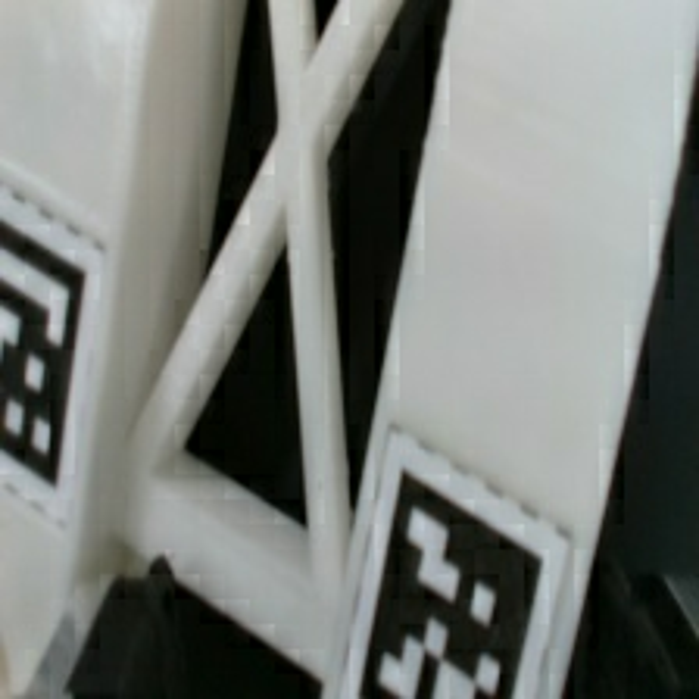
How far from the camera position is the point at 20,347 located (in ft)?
0.26

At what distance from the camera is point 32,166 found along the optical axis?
0.08m

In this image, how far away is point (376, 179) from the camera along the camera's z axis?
0.09 meters

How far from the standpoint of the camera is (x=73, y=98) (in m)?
0.08

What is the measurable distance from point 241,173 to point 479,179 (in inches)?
2.07

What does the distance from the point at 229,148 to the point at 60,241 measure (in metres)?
0.03

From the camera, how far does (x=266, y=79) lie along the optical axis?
0.319 ft

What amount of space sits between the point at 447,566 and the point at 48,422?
6.4cm

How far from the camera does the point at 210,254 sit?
101 millimetres

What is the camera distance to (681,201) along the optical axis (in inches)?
3.42

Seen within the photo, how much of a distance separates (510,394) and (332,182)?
4.4 cm

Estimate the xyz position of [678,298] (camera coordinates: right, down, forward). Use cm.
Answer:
(5.8, -0.5, 8.8)

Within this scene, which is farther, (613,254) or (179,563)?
(179,563)

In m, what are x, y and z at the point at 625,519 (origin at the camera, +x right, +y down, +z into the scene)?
(0.050, 0.018, 0.092)

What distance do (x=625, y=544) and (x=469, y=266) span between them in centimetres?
5.1

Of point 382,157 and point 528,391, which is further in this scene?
point 382,157

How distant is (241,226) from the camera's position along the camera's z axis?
0.08 meters

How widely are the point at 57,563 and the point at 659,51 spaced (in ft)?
0.32

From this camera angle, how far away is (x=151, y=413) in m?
0.09

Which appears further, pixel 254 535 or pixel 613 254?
pixel 254 535

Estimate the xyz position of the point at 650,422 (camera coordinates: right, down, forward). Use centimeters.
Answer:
(5.4, 0.8, 9.0)
